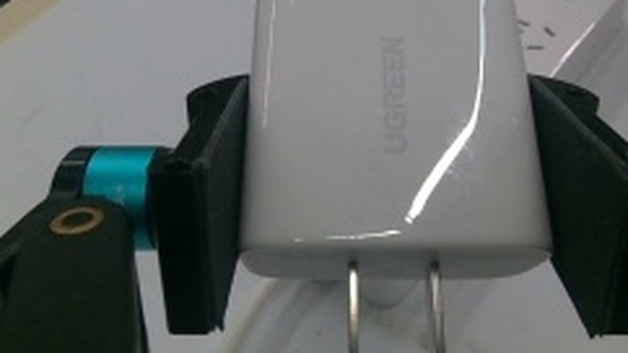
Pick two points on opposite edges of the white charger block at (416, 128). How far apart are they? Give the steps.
True size ~ 4.8 cm
Endpoints: (250, 128), (533, 128)
Apparent size = 533 - 250 = 283 px
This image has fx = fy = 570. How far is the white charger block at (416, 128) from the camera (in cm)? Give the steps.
Depth = focal length * true size / apparent size = 570 * 4.8 / 283 = 9.7 cm
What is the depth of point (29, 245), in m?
0.065
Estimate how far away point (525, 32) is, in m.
0.278
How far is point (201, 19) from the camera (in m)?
0.383
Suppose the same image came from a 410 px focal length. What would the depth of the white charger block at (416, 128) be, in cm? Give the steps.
Depth = focal length * true size / apparent size = 410 * 4.8 / 283 = 7.0 cm
